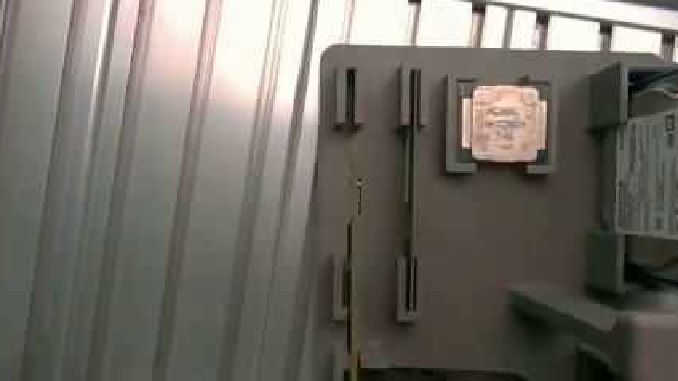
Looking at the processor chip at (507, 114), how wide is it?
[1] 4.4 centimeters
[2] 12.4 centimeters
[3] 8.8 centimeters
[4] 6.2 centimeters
1
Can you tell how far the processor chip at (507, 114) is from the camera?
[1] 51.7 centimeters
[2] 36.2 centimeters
2
